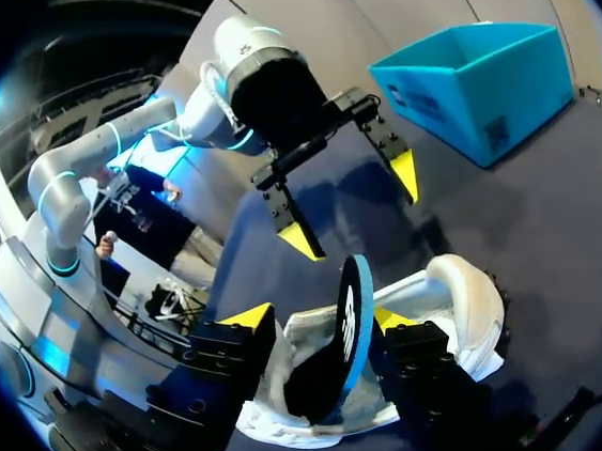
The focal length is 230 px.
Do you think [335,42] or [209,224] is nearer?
[335,42]

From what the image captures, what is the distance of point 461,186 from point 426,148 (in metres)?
0.129

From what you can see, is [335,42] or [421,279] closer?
[421,279]

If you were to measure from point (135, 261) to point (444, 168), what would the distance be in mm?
2741

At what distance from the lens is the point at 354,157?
0.489m

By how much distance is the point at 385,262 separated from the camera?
26.1cm

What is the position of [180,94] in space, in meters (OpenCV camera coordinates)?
(-1.105, -1.149, 1.548)

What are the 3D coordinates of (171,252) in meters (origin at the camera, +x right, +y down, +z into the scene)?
(-0.730, 0.153, 1.113)

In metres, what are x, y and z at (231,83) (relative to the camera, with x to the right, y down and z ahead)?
(-0.054, -0.105, 0.139)

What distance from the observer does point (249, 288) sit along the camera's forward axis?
438mm

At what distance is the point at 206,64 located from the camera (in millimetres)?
261

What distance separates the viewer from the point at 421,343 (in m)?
0.066

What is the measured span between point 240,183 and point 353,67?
1.417 m

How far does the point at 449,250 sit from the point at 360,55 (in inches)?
62.51

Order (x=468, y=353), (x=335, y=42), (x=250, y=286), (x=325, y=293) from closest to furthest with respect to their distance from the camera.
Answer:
(x=468, y=353) < (x=325, y=293) < (x=250, y=286) < (x=335, y=42)

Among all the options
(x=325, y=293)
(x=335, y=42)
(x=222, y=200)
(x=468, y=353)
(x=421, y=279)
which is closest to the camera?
(x=468, y=353)

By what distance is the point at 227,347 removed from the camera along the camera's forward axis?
0.243 feet

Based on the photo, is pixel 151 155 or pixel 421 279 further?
pixel 151 155

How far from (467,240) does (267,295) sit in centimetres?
32.0

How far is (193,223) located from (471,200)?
1.362 metres

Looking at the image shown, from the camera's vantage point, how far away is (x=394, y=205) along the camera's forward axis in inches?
12.20

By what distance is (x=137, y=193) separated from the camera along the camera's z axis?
1.058 meters

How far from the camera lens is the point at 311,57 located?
118.3cm
